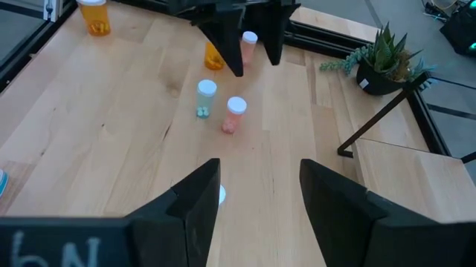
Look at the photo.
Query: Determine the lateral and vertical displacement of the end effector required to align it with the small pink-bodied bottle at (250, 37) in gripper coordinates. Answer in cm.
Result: Right 1.1 centimeters / up 6.4 centimeters
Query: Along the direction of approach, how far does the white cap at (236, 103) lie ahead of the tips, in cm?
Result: About 23.1 centimeters
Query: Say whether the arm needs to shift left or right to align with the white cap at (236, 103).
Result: Left
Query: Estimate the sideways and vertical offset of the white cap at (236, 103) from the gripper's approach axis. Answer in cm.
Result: Left 1.3 centimeters / down 2.4 centimeters
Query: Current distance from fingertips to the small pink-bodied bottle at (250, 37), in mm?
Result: About 376 millimeters
